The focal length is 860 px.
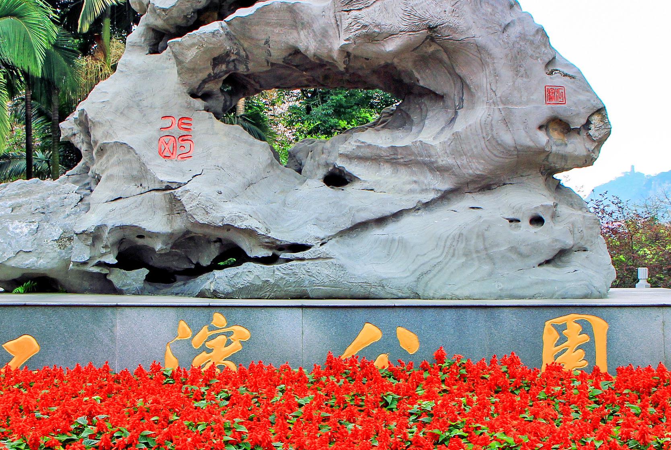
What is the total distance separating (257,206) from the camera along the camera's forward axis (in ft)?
20.6

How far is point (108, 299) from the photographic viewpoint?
18.7ft

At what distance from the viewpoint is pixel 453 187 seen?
250 inches

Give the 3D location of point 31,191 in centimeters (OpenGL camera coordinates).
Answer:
(-254, 28, -714)

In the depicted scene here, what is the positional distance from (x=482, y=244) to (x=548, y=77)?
1.37 metres

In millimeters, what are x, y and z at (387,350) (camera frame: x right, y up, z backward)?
(308, -747, -5099)

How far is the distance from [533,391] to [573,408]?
411 mm

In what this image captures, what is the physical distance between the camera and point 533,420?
11.8ft

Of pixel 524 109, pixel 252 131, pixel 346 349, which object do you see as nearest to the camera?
pixel 346 349

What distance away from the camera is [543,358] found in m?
5.15

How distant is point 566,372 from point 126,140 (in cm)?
364

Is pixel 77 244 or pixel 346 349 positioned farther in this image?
pixel 77 244

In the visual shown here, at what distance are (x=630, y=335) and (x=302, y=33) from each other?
10.6ft

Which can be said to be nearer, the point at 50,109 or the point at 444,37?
the point at 444,37

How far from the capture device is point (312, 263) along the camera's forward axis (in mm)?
5849

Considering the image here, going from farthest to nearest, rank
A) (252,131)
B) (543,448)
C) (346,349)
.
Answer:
(252,131) > (346,349) > (543,448)

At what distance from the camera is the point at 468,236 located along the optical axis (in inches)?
235

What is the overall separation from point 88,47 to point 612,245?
388 inches

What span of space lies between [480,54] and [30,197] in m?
3.77

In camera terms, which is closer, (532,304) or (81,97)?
(532,304)

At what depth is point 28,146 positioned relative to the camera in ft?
44.8

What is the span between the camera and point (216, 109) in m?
7.10

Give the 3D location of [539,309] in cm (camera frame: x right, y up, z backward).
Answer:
(123, -51, -523)
